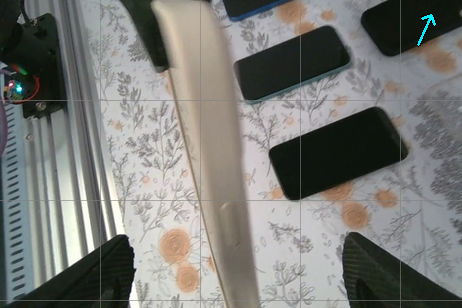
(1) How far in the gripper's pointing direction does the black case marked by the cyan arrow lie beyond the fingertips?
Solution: 340 millimetres.
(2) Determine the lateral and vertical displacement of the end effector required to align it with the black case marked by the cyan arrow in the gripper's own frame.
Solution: Right: 242 millimetres / up: 73 millimetres.
